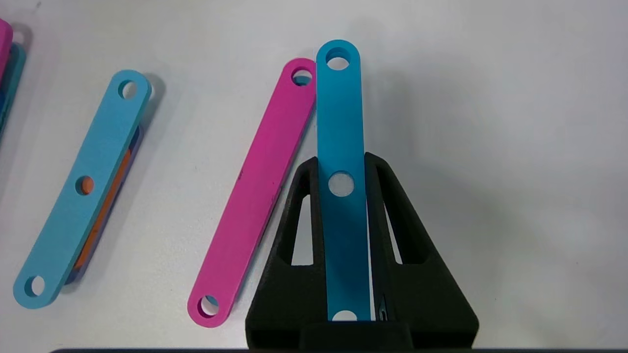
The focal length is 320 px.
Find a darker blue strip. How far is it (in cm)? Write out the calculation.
Location: (341, 147)
Edges: (335, 39), (349, 310)
Apparent span = √((349 - 335)² + (310 - 39)²) = 271 px
Physical span ≈ 10.6 cm
Depth = focal length × physical span / apparent span = 320 × 10.6 / 271 = 12.5 cm
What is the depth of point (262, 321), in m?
0.072
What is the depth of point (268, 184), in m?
0.143
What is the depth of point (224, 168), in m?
0.157
